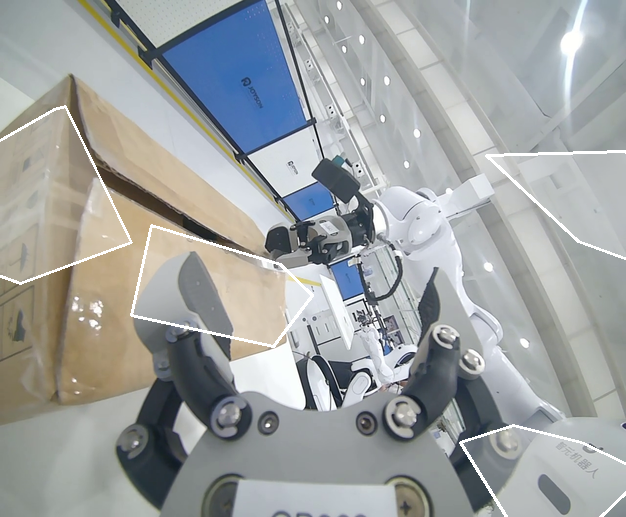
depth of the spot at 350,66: 20.6 feet.
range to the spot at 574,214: 13.8 feet.
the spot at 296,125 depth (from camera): 9.5 feet.
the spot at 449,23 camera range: 14.0 feet.
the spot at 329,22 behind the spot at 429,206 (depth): 18.4 feet.
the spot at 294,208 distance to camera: 16.1 feet.
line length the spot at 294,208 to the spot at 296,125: 7.0 feet.
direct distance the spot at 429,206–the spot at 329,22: 27.6 feet.
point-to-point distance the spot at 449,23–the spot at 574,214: 14.9 feet.
